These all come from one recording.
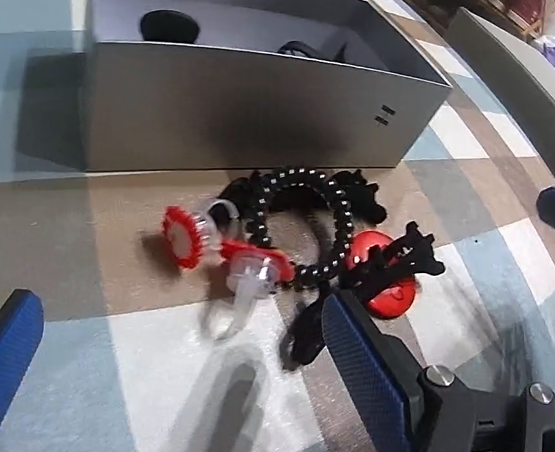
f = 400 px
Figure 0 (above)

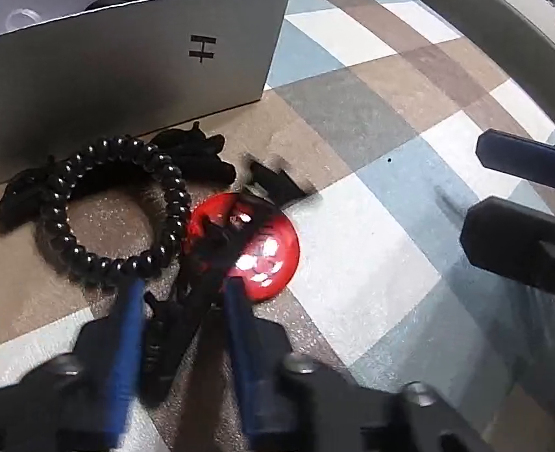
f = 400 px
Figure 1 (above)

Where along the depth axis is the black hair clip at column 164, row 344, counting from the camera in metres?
0.110 m, roughly.
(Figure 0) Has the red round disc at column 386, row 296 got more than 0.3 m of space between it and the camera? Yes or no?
no
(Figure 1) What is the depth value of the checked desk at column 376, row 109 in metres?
Roughly 0.219 m.
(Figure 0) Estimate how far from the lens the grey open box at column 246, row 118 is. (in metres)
Roughly 0.162 m.
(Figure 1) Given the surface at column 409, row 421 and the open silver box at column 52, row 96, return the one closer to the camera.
The surface at column 409, row 421 sits closer.
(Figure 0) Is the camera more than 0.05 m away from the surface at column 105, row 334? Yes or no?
yes
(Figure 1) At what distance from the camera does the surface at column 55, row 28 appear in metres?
Looks like 0.096 m.
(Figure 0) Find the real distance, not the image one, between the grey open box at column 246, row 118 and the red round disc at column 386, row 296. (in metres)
Around 0.098 m, point to point.
